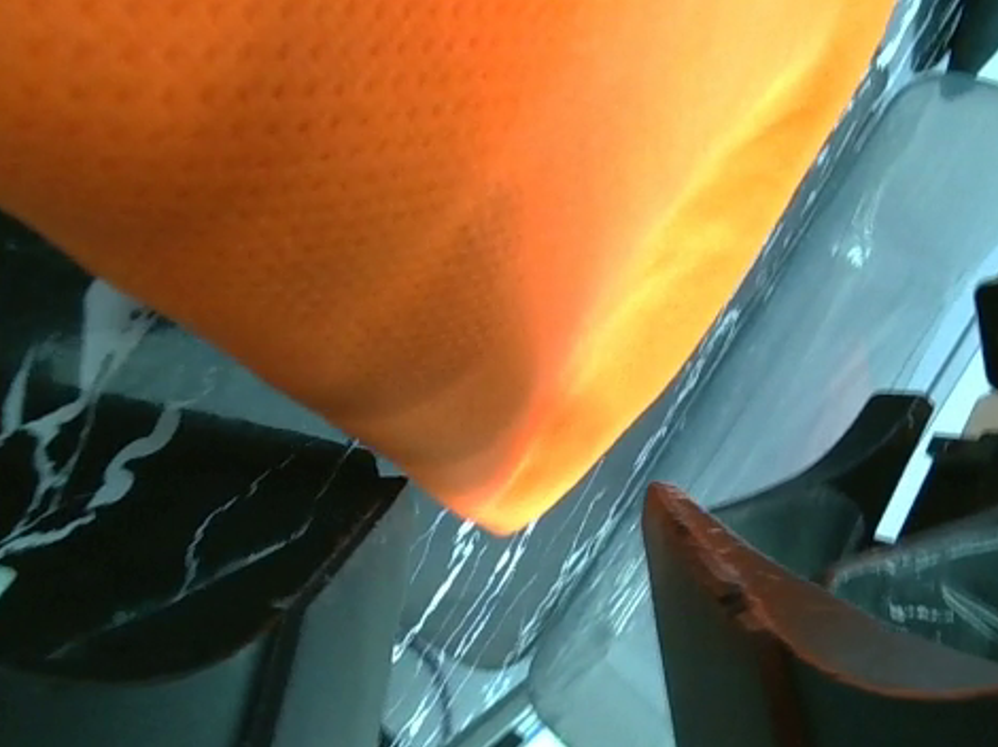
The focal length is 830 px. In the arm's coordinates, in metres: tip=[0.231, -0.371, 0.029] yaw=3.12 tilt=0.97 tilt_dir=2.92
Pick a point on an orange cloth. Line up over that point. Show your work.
Orange cloth: pixel (451, 151)
Where the gripper would land: (498, 494)
Offset right in the picture ≈ 0.000 m
Offset up in the picture ≈ 0.079 m
Picture right, in the arm's axes = (cos(yaw), sin(yaw)) = (cos(3.12), sin(3.12)) = (-1.000, 0.022)
Picture up, in the arm's axes = (-sin(yaw), cos(yaw)) = (-0.022, -1.000)
Move = offset right × picture right + offset up × picture up = 0.000 × (-1.000, 0.022) + 0.079 × (-0.022, -1.000) = (-0.002, -0.079) m
New position = tip + move = (0.231, -0.371) + (-0.002, -0.079) = (0.229, -0.450) m
Length of the move = √((-0.002)² + (-0.079)²) = 0.079 m
Lined up before the move (within 0.02 m)? 0.079 ≥ 0.02, so no
